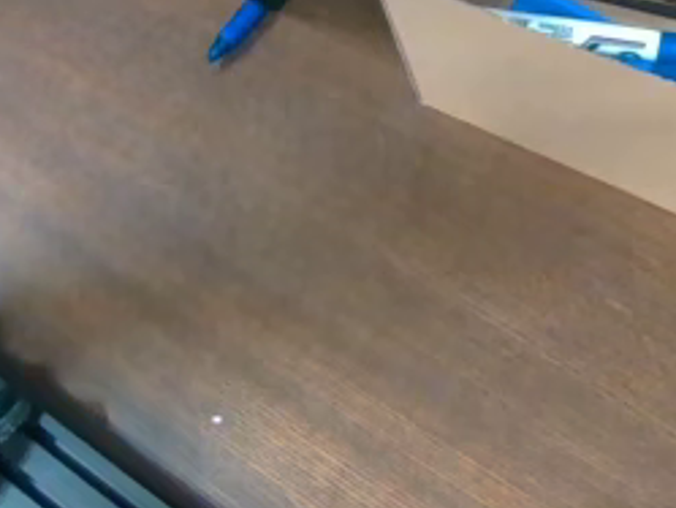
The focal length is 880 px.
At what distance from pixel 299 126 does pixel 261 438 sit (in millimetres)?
177

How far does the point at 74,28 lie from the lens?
1.957ft

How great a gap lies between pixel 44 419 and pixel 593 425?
25.8cm

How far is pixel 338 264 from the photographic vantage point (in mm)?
461

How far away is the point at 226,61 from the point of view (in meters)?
0.548

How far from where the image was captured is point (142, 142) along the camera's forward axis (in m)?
0.538

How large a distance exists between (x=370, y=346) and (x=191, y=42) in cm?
23.4

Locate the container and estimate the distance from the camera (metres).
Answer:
(574, 96), 0.384 metres

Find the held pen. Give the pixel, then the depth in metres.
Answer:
[242, 23], 0.542 metres

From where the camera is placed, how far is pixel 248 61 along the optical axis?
543 mm

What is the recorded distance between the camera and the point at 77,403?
47.2cm

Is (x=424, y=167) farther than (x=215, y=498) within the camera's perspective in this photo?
Yes

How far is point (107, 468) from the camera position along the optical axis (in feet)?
1.403

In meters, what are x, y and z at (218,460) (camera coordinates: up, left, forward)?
(-0.098, 0.054, 0.433)

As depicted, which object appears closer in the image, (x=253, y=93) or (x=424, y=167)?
(x=424, y=167)

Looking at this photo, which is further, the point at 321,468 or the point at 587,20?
the point at 587,20

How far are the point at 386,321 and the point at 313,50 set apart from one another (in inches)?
7.10

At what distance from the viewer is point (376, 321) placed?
0.440 m

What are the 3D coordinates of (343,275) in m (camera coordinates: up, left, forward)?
(-0.011, -0.004, 0.457)
